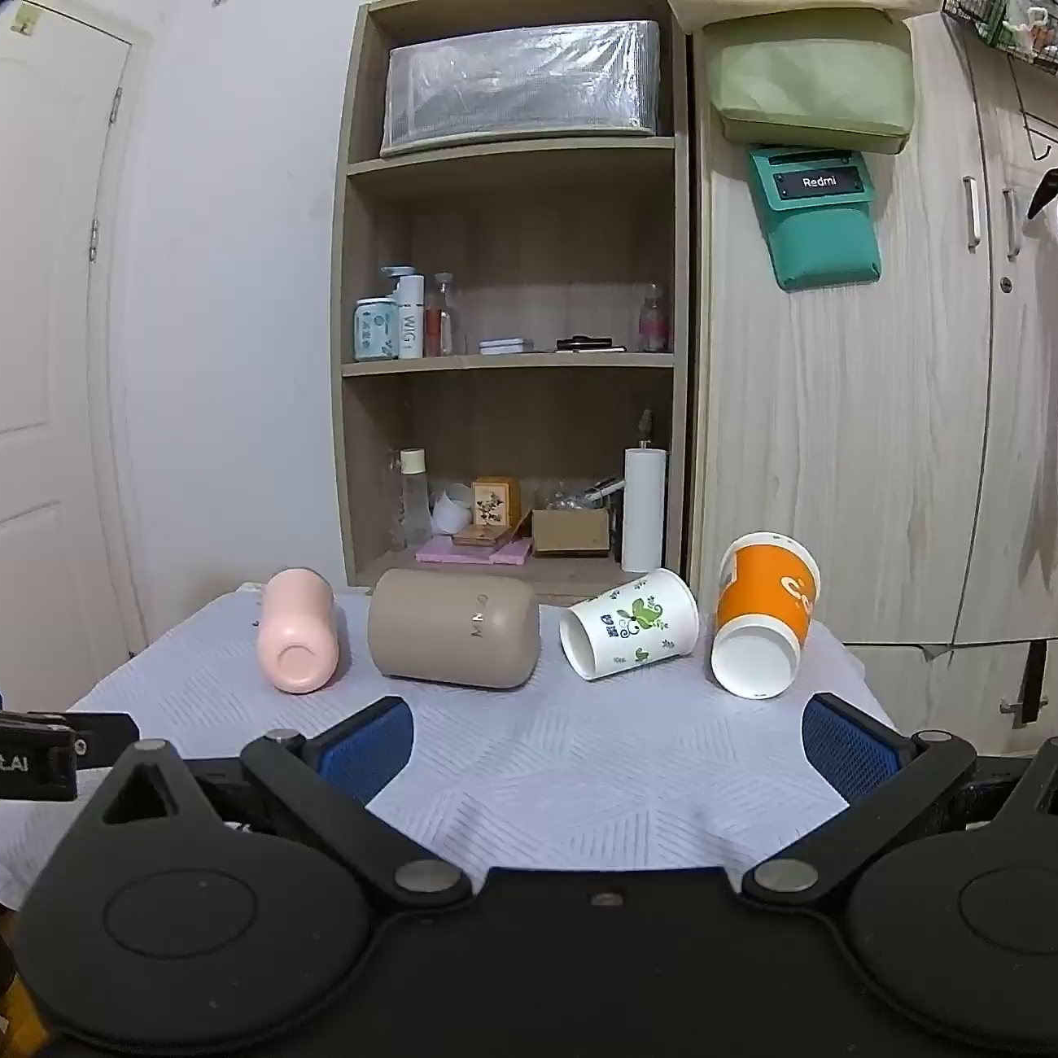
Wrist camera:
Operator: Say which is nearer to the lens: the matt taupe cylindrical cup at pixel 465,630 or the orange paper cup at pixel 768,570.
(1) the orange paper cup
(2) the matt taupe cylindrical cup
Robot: (2) the matt taupe cylindrical cup
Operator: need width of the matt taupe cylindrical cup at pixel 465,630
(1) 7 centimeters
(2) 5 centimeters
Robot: (1) 7 centimeters
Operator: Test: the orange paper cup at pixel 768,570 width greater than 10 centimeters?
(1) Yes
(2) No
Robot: (2) No
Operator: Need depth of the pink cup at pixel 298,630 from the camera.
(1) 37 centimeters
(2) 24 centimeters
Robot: (1) 37 centimeters
